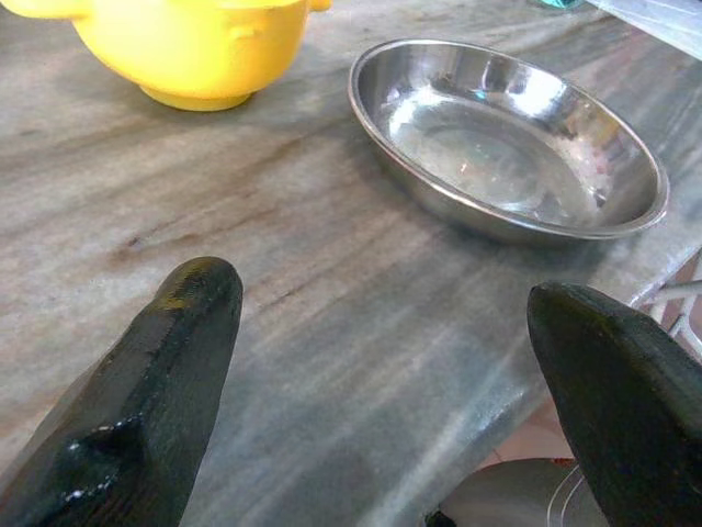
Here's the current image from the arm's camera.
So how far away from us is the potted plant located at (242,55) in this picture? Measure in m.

This photo doesn't show any potted plant.

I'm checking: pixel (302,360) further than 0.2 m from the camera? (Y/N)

N

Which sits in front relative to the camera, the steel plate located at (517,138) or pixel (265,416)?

pixel (265,416)

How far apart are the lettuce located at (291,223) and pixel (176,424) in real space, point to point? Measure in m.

The camera can't see the lettuce from here.

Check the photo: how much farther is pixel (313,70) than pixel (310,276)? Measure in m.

0.09 m

